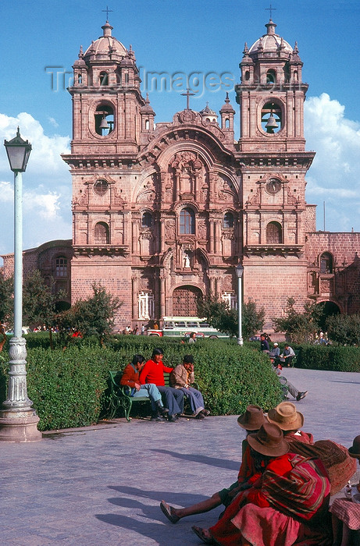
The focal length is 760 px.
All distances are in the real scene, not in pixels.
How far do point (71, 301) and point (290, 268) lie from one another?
1353 cm

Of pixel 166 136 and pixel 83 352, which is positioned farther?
pixel 166 136

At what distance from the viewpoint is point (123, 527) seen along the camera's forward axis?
21.8ft

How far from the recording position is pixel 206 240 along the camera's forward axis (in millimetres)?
47688

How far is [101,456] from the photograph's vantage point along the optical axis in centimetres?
968

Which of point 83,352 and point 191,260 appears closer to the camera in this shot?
point 83,352

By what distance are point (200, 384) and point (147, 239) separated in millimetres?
34475

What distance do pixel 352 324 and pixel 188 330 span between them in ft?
36.0

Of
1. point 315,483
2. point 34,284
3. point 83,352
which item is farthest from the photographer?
point 34,284

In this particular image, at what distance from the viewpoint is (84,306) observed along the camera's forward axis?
32531 millimetres

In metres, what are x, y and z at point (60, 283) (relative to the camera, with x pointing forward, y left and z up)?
(49.81, 7.78, -0.69)

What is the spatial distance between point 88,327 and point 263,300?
16594 mm

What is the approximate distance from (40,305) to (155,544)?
34.2 m

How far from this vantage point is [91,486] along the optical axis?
8023mm

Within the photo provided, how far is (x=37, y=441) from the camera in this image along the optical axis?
10828mm

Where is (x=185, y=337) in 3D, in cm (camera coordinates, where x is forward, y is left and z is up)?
(3123, -22, -263)

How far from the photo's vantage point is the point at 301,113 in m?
47.3

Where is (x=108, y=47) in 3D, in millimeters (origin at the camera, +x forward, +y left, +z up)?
(48688, 4573, 14340)

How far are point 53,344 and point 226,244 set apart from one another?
66.3ft

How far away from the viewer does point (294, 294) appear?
4622cm

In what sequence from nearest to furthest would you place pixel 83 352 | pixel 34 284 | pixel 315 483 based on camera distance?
pixel 315 483
pixel 83 352
pixel 34 284

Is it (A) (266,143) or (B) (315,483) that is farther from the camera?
(A) (266,143)

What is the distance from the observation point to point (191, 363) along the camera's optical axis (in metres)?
13.6
